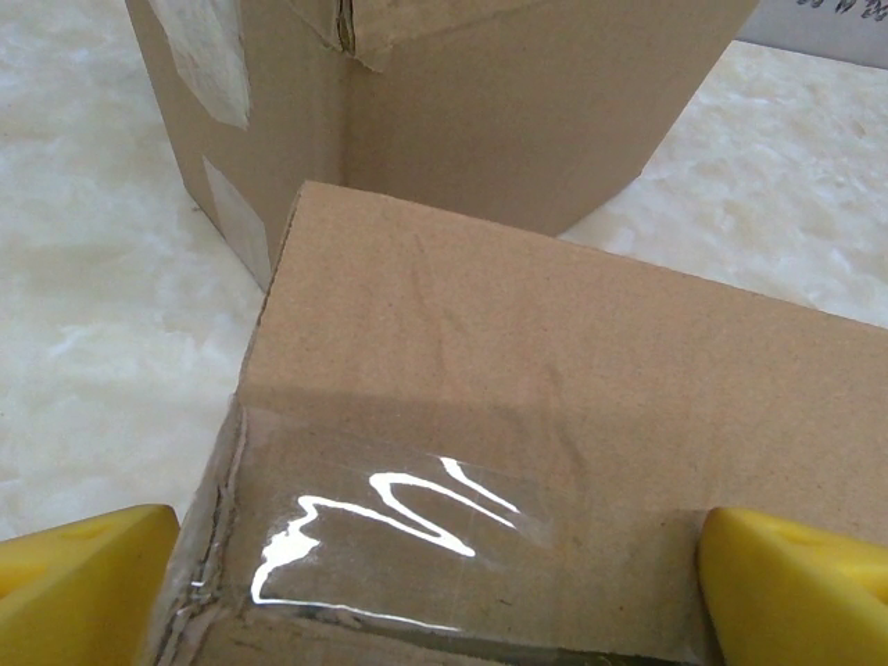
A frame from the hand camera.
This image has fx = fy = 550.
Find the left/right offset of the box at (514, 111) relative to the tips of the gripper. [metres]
Right: 0.021 metres.
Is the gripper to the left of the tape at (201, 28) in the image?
No.
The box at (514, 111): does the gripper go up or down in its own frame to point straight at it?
Up.
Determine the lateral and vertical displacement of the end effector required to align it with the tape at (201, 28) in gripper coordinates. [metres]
Left: 0.064 metres; up: 0.083 metres.
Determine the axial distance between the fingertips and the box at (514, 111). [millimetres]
Approximately 102 millimetres.
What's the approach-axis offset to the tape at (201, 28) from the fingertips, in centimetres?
Approximately 9.7 centimetres.
